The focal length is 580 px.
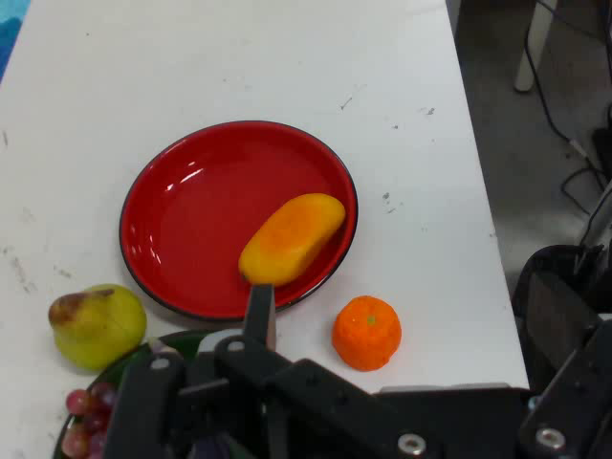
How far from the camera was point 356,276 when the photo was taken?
0.58 m

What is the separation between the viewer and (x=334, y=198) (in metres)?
0.57

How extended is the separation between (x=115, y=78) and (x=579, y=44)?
1.41 metres

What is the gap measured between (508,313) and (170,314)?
12.70 inches

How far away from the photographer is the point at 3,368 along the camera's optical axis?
545mm

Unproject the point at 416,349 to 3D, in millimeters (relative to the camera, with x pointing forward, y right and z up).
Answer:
(536, 101, -112)

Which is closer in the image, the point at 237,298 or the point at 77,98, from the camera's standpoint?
the point at 237,298

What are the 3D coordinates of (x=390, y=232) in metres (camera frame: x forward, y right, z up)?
(0.602, 0.088, -0.004)

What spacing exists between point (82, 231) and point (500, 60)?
1380mm

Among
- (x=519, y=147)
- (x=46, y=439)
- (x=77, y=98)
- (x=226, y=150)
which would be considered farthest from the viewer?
(x=519, y=147)

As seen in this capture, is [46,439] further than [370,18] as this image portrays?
No

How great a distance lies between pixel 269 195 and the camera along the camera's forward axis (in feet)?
2.03

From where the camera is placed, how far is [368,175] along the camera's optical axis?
0.64 meters

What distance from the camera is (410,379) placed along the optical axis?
20.52 inches

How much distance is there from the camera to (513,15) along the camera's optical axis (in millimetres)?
1743

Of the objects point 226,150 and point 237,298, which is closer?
point 237,298

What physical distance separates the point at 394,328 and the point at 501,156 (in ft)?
3.50

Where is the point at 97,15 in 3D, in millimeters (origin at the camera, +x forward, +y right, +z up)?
(812, -291, 297)

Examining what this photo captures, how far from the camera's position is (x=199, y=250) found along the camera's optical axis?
590 millimetres

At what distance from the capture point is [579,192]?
1.36m

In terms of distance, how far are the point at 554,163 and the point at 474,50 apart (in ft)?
1.49

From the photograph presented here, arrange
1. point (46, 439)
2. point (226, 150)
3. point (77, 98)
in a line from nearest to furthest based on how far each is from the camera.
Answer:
point (46, 439), point (226, 150), point (77, 98)
